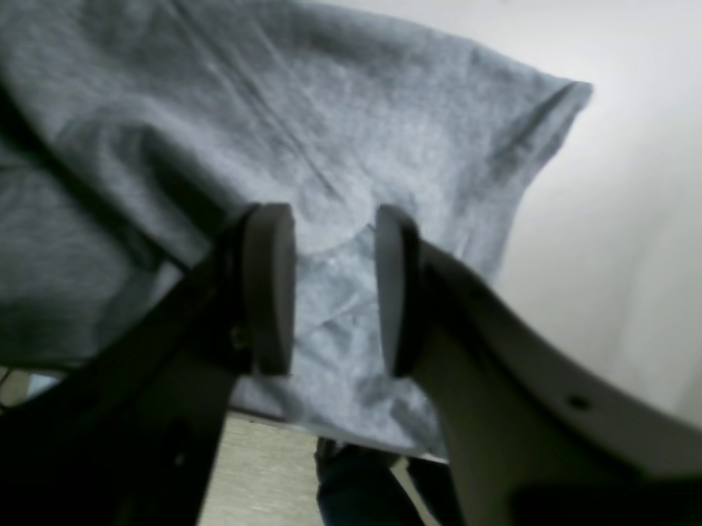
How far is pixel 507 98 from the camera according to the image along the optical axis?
23.8cm

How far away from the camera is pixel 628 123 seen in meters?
0.272

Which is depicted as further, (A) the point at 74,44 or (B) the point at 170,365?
(A) the point at 74,44

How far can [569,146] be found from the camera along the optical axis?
260mm

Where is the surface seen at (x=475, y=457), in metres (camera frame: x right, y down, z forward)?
(0.023, 0.036, 0.074)

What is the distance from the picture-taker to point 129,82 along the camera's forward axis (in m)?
0.177

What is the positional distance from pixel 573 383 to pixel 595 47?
276 mm

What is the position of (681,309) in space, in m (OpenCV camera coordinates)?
(0.250, 0.035, 0.312)

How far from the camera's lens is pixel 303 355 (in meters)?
0.226

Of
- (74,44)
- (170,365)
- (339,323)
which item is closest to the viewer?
(170,365)

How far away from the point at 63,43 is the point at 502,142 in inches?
9.00

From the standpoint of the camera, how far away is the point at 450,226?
0.241 meters

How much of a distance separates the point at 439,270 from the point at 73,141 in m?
0.167

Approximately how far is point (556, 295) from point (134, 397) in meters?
0.276

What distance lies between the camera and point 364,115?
20.8cm

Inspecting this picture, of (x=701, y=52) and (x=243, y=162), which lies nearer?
(x=243, y=162)

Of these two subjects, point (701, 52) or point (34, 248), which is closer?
point (34, 248)

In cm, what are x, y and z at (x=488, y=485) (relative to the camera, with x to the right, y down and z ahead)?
(2.4, 3.9, 7.0)

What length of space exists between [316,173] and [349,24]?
77 mm

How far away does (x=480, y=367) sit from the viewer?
0.230 feet

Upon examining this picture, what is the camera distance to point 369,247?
0.226 meters

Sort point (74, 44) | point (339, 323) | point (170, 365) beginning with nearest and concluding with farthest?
point (170, 365), point (74, 44), point (339, 323)

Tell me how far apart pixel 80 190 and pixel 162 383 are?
161 mm
